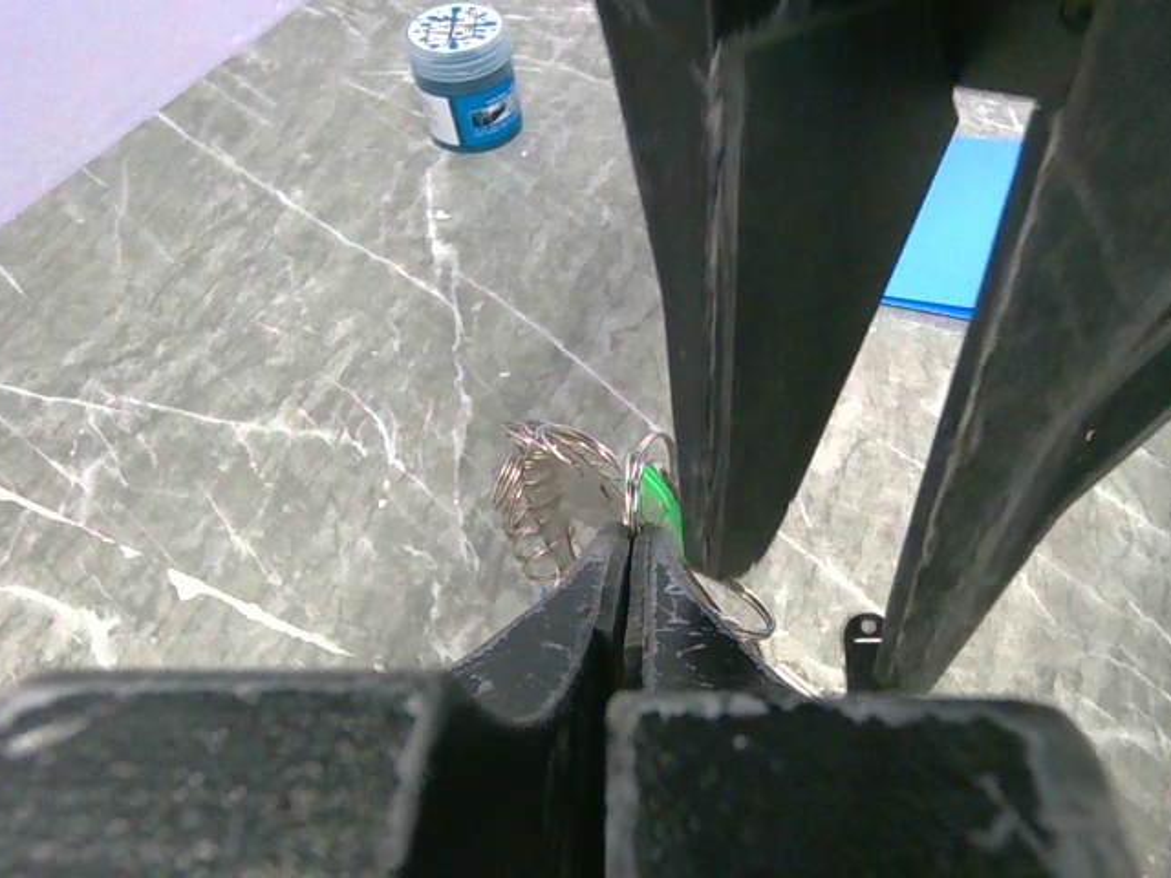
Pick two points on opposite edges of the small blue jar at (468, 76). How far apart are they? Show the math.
Real size ≈ 6.1 cm
Endpoints: (417, 84), (513, 70)
Apparent size = √((513 - 417)² + (84 - 70)²) = 97 px
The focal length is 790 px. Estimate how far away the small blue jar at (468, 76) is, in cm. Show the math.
Distance = focal length · real size / apparent size = 790 · 6.1 / 97 = 49.7 cm
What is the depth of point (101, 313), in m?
0.452
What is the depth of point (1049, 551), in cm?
36.1
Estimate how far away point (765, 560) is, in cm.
36.1
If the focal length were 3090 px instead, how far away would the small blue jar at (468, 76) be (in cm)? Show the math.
Distance = focal length · real size / apparent size = 3090 · 6.1 / 97 = 194.3 cm
